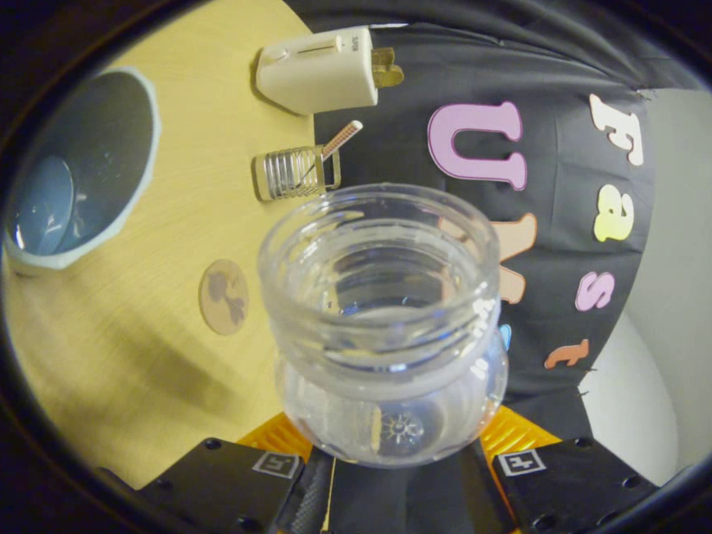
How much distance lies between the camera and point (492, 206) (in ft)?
2.370

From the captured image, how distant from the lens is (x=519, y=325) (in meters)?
0.844

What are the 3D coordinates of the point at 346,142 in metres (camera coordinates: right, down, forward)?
(-0.042, -0.420, 0.713)

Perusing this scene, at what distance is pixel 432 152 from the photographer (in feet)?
2.291

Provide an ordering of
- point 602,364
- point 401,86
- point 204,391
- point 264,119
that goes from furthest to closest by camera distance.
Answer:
point 602,364 > point 401,86 > point 264,119 > point 204,391

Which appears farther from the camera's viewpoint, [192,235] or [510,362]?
[510,362]

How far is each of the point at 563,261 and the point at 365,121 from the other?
0.846 meters

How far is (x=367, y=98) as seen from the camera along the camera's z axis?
1.322ft

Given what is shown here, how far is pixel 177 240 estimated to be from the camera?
0.203 meters

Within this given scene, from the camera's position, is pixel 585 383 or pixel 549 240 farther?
pixel 585 383

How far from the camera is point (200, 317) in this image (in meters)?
0.222

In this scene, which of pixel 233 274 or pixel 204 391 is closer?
pixel 204 391

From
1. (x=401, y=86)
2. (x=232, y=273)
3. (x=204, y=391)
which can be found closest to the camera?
(x=204, y=391)

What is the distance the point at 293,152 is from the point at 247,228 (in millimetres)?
127

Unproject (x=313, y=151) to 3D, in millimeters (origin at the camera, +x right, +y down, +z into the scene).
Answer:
(-62, -173, 322)

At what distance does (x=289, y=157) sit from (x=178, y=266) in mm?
215

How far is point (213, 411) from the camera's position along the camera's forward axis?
19.8 cm

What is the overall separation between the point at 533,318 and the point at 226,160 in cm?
105.0

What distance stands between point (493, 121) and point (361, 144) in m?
0.416

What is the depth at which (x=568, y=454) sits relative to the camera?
0.043 m

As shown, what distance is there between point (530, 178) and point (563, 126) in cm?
29.4

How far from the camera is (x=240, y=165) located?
305 millimetres

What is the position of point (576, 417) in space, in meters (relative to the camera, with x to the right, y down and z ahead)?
(0.999, 0.809, 0.737)
